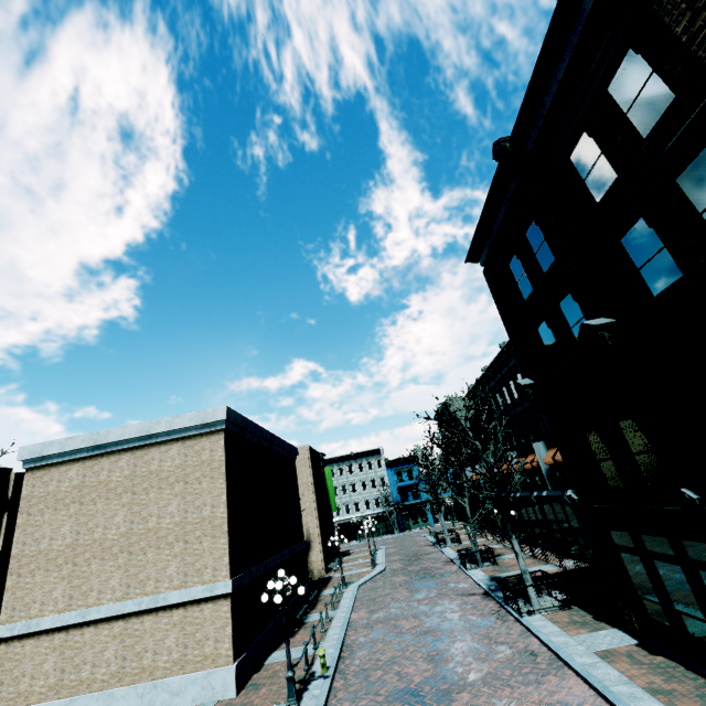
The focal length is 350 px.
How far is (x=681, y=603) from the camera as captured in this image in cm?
907

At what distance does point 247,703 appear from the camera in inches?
460

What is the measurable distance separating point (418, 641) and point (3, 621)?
16.3 meters

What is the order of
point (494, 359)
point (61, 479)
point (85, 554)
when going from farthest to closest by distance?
1. point (494, 359)
2. point (61, 479)
3. point (85, 554)

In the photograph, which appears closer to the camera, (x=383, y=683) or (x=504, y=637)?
(x=383, y=683)

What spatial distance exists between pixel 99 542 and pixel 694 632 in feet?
65.5

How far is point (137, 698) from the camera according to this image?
40.9ft

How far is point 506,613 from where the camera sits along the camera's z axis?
15.1 meters

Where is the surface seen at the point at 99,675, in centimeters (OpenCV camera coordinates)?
(-924, 1178, 1288)

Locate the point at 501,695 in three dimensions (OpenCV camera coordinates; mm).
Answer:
(4032, 9309, 9594)

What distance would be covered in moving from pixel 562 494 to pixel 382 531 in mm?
41362

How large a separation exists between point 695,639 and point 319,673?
11.4m

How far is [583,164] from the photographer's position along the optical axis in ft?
31.4

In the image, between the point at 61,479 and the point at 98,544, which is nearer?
the point at 98,544

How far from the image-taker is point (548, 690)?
30.9ft

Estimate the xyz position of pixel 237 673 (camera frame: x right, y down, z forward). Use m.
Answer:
(-4.15, 11.53, 12.70)

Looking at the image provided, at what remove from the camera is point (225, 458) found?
615 inches

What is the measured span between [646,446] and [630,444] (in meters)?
0.59

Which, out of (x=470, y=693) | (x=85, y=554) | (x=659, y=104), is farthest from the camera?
(x=85, y=554)

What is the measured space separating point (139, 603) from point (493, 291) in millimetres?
19153

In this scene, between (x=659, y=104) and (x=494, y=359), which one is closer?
(x=659, y=104)

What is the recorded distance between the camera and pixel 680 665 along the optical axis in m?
9.13

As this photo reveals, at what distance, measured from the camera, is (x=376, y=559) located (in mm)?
34625
